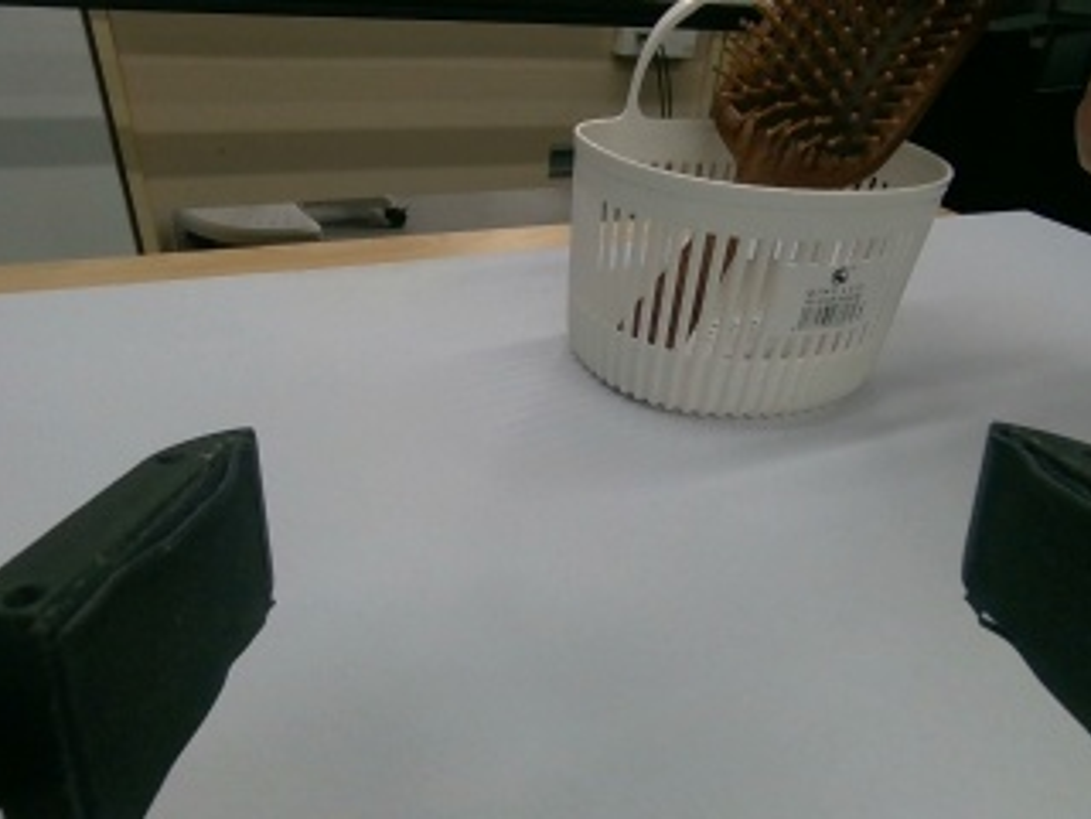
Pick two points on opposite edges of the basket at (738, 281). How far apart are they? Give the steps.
Physical size ≈ 15.5 cm
Edges: (576, 141), (881, 342)
Size in the image = √((881 − 576)² + (342 − 141)²) = 365 px
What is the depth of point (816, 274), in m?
0.277
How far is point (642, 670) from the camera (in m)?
0.206
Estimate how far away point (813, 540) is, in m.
0.256
